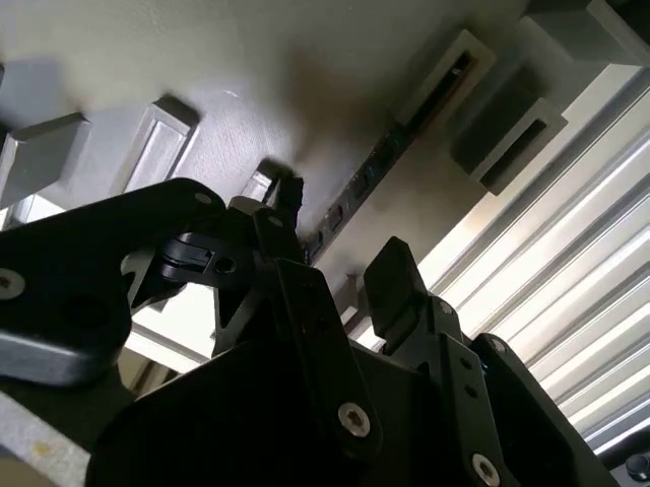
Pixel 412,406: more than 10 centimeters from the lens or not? no
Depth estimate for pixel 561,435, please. Roughly 8.3 centimeters.
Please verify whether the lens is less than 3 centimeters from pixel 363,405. no
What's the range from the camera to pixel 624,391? The camera is 24.3 centimeters from pixel 624,391.
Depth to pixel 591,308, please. Somewhere near 21.5 centimeters.
